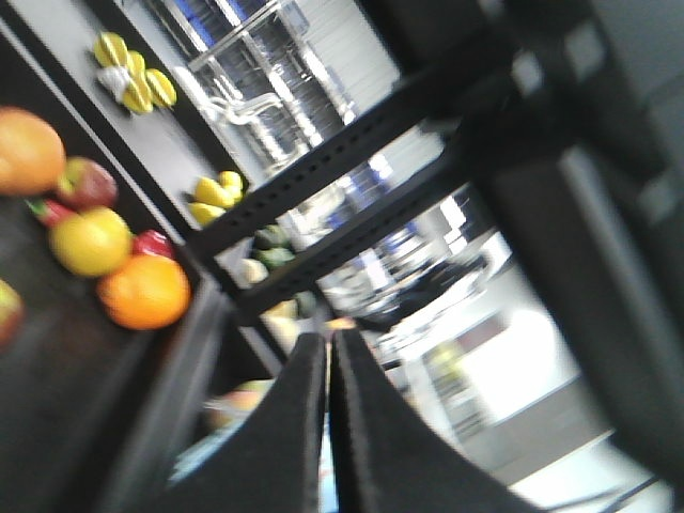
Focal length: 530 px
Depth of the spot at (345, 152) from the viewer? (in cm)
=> About 77.1 centimeters
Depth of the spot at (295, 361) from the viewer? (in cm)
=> About 9.9 centimeters
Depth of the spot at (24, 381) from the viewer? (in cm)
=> About 46.2 centimeters
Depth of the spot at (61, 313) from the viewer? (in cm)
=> About 56.3 centimeters
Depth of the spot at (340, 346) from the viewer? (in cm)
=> About 10.6 centimeters
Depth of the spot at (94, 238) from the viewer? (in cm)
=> About 58.9 centimeters
